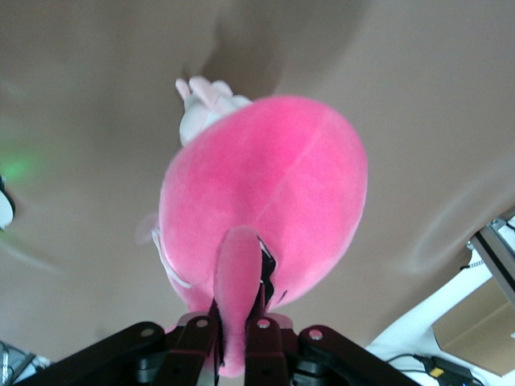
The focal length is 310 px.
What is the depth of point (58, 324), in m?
1.024
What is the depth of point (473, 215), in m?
0.574
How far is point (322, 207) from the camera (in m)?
0.207
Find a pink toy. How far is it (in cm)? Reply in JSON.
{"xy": [274, 173], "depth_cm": 20.6}
